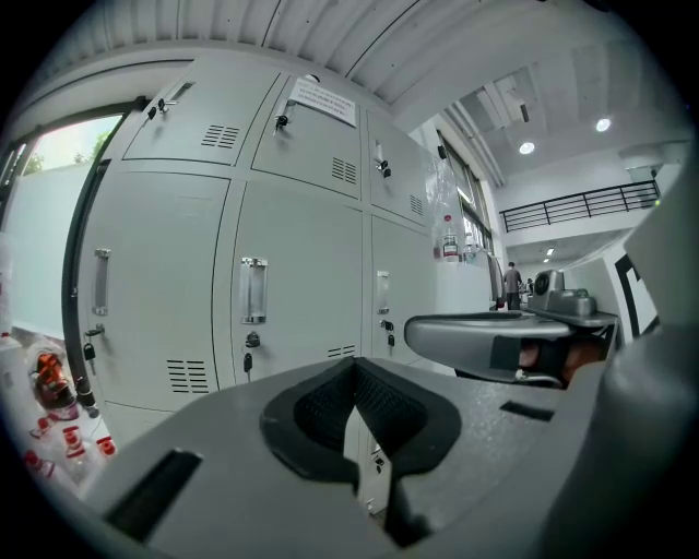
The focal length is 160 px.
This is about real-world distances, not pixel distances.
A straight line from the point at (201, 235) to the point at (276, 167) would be 20 cm long.
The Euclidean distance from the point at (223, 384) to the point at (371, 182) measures 56 cm.
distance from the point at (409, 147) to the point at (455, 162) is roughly 451 cm
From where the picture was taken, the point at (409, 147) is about 56 cm away.
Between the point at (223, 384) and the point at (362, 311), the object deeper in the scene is the point at (362, 311).
